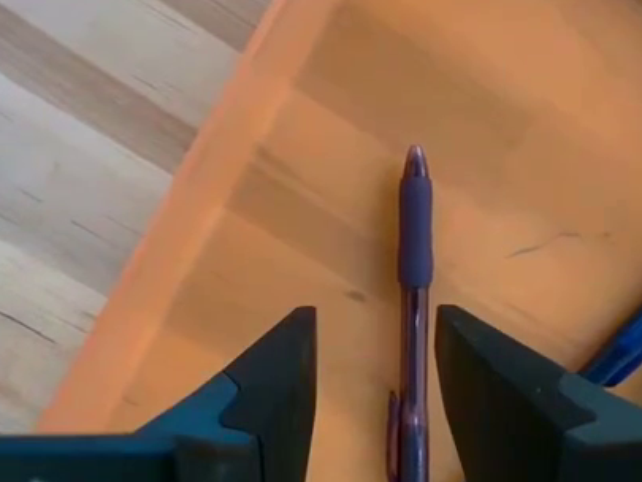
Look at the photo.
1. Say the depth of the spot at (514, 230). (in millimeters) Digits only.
178
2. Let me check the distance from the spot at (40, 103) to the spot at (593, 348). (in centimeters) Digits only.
20.4
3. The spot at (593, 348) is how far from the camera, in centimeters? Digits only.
18.6
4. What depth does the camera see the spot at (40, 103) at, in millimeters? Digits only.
156
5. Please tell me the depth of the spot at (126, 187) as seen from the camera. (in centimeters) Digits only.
16.2
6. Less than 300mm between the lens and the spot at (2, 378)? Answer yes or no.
Yes.
